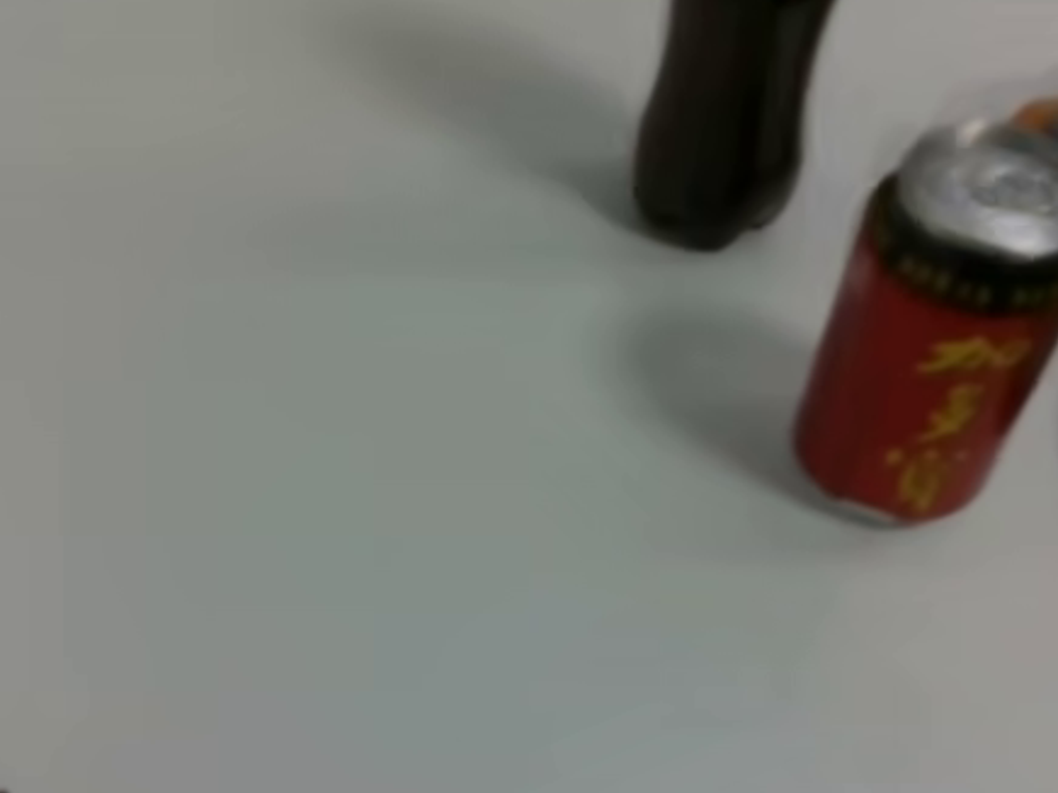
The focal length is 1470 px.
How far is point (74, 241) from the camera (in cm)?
51.4
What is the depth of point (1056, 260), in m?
0.387
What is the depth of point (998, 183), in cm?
39.4
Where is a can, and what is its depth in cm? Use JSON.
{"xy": [974, 253], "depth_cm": 38.4}
